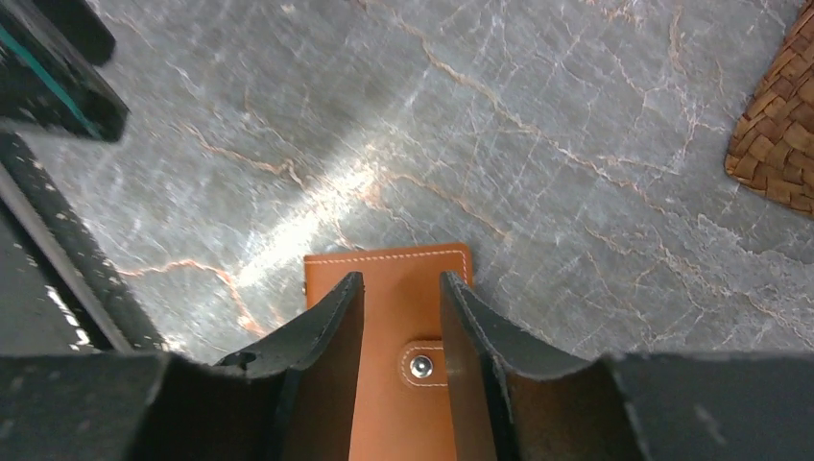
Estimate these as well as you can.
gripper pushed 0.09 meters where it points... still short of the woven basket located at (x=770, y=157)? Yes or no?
no

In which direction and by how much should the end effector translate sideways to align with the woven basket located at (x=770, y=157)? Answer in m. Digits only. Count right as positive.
+0.143

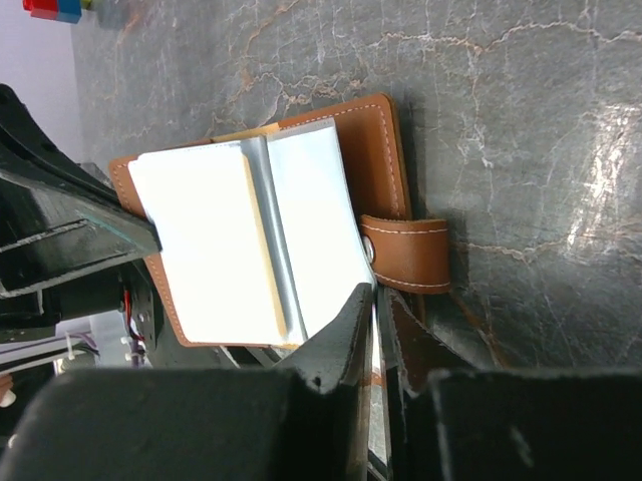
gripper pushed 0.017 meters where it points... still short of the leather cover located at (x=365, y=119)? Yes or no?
yes

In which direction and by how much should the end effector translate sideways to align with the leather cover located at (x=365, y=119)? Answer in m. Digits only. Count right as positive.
-0.004

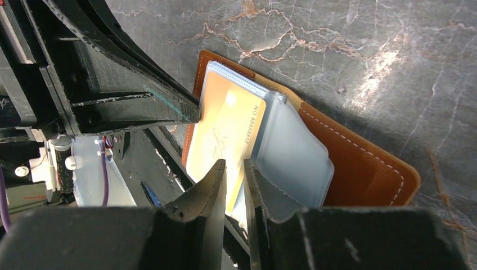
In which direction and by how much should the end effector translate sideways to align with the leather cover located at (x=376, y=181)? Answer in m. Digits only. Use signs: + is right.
+0.061

